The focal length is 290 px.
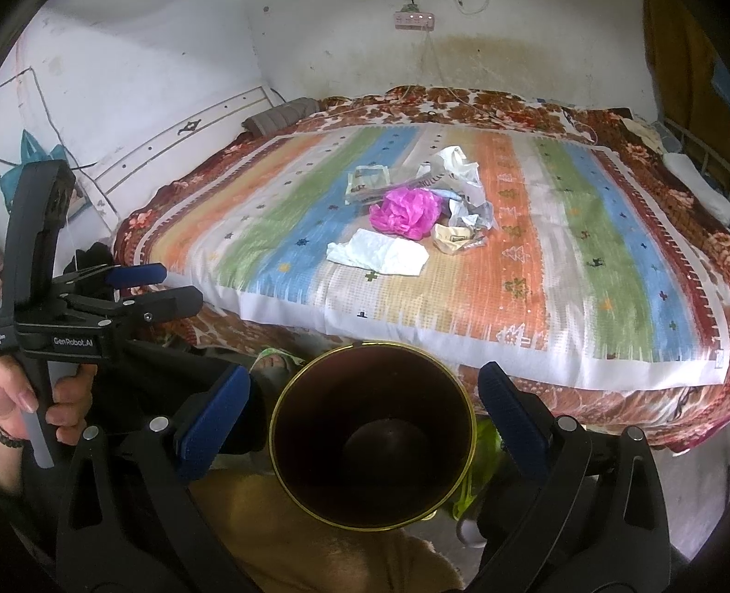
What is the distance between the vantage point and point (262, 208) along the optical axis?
595mm

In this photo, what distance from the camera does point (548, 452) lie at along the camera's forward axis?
6.3 centimetres

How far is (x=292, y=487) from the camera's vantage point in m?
0.265

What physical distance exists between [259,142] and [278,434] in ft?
3.958

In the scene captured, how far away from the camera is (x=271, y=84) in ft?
4.240

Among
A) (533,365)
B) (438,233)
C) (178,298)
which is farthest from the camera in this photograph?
(438,233)

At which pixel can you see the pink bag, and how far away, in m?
(405, 211), 0.393 m

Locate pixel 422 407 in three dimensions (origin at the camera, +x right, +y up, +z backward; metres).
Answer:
(0.099, -0.190, -0.453)

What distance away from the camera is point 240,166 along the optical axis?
899 millimetres

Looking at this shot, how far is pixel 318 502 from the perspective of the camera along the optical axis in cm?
27.6

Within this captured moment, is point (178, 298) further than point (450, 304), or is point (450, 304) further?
point (450, 304)

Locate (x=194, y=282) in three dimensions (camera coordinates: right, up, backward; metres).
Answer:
(-0.352, 0.026, -0.512)

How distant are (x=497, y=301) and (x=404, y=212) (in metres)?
0.180

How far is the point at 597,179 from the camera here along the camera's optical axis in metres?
0.500

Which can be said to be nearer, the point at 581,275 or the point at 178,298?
the point at 178,298

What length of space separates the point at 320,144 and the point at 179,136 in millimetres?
747

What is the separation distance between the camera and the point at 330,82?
1201 mm

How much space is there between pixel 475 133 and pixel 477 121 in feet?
0.547
